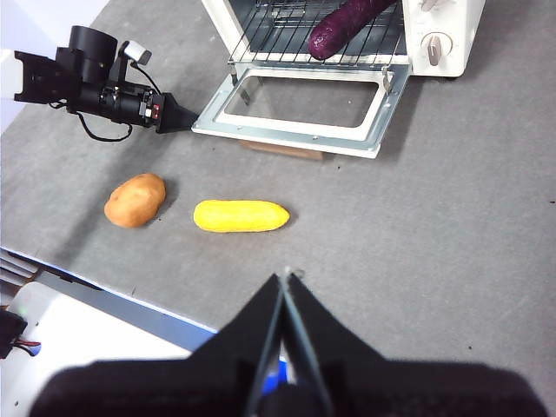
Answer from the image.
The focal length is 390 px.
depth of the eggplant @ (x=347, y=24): 50 centimetres.
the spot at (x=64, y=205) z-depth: 67 centimetres.
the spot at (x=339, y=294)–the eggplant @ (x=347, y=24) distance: 33 centimetres.
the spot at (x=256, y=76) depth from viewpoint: 68 centimetres.
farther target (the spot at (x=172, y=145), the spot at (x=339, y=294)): The spot at (x=172, y=145).
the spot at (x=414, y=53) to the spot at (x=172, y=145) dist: 40 centimetres.
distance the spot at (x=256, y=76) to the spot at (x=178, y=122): 16 centimetres.
